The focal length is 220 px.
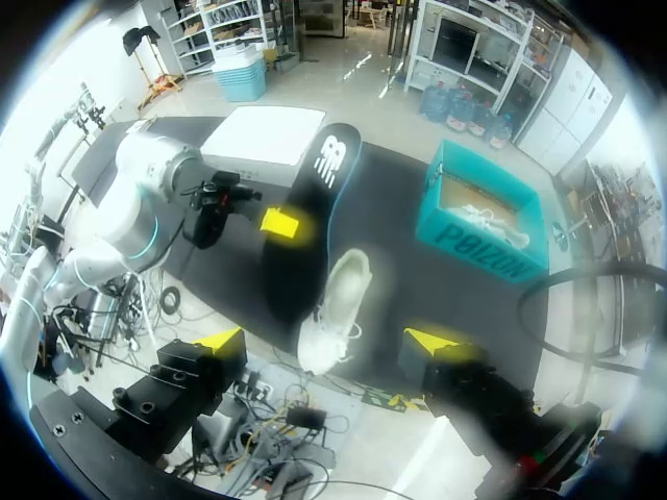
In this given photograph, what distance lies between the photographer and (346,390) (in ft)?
3.386

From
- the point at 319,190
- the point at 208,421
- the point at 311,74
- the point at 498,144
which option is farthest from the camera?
the point at 311,74

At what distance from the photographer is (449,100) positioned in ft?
5.196

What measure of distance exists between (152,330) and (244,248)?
53.97 inches

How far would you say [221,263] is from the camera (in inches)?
22.04

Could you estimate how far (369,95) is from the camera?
209.7cm

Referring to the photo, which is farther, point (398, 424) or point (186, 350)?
point (398, 424)

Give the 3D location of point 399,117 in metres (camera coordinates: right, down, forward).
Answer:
(0.770, -1.435, 1.926)

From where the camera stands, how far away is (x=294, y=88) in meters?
2.194

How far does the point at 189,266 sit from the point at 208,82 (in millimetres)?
3916

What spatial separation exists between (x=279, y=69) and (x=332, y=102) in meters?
1.323

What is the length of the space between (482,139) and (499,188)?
2086mm

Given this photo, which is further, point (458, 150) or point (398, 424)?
point (398, 424)

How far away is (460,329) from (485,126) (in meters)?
2.434

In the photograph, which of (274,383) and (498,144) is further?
(498,144)

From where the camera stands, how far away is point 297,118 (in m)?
0.635

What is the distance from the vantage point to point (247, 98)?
6.688 ft

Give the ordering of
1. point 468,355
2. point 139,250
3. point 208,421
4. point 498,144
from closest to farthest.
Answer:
point 468,355, point 139,250, point 208,421, point 498,144

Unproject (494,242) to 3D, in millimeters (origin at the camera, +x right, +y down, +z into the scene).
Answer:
(403, -25, 418)

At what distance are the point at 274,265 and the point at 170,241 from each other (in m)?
0.238

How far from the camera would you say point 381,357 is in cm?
46.8

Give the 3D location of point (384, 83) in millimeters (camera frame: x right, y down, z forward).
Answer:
(762, -2254, 2234)

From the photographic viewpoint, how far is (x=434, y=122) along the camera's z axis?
1909 mm
